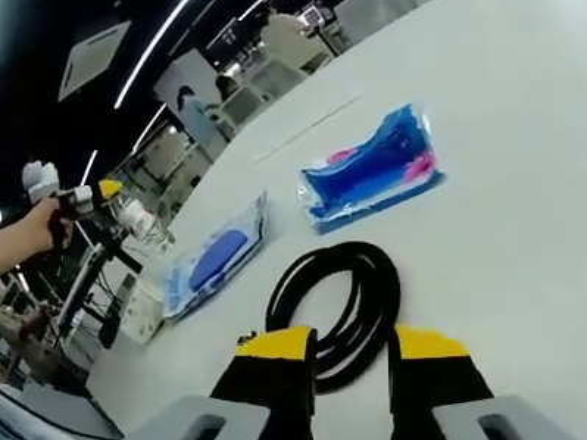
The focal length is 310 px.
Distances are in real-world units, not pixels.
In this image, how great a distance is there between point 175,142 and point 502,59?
18.885ft

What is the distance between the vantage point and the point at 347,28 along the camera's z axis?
144.9cm

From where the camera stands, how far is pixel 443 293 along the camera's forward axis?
5.96 inches

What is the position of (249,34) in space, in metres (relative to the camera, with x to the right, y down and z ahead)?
(-0.608, -2.177, 3.221)

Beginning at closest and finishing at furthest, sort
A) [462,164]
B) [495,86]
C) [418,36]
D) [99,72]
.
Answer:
1. [462,164]
2. [495,86]
3. [418,36]
4. [99,72]

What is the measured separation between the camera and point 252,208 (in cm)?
43.0

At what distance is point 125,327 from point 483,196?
47.6 centimetres

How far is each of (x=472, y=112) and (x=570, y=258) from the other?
7.08 inches

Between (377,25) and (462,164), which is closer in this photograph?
(462,164)

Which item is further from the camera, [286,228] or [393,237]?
[286,228]

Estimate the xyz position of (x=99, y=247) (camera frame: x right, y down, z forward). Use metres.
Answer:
(-0.544, 0.090, 0.741)

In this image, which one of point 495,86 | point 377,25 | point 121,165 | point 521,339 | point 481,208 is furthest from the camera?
point 121,165

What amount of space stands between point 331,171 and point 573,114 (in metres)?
0.218

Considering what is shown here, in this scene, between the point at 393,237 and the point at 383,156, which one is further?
the point at 383,156

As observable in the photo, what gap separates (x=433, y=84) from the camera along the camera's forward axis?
328 mm

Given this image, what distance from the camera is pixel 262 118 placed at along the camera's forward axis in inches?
45.73

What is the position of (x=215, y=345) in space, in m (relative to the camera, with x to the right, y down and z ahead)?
(-0.081, 0.125, 0.286)

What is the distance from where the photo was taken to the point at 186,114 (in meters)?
3.731

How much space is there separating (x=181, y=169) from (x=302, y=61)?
10.290 ft

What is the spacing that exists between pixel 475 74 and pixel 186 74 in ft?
20.804

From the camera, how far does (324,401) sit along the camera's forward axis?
0.159 meters

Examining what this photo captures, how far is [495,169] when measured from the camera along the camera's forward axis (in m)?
0.175

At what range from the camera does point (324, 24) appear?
301.0 cm
